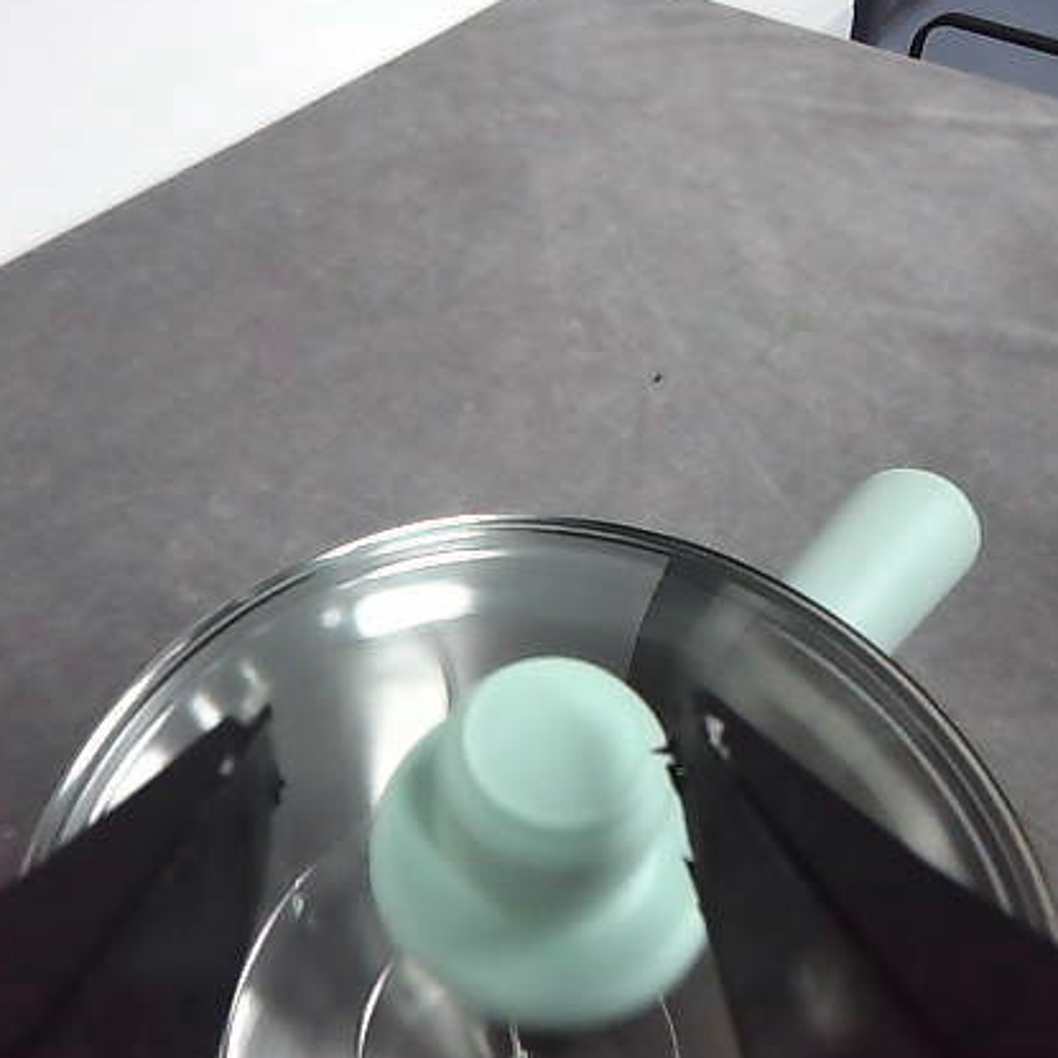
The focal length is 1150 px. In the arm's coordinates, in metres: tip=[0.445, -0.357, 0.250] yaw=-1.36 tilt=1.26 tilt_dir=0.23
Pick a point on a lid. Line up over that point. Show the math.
Lid: at (365, 643)
Going straight down, the gripper lands at: (501, 951)
Error right in the picture: about -0.028 m
Error up in the picture: about 0.081 m
Picture right, in the arm's axes = (cos(yaw), sin(yaw)) = (cos(-1.36), sin(-1.36)) = (0.209, -0.978)
Picture up, in the arm's axes = (-sin(yaw), cos(yaw)) = (0.978, 0.209)
Move = error right * picture right + error up * picture up = -0.028 * (0.209, -0.978) + 0.081 * (0.978, 0.209) = (0.073, 0.044) m
Goal = tip + move = (0.445, -0.357) + (0.073, 0.044) = (0.518, -0.313) m
Distance to move = sqrt(0.073^2 + 0.044^2) = 0.085 m
Lined up before the move (within 0.02 m)? 0.085 >= 0.02, so no
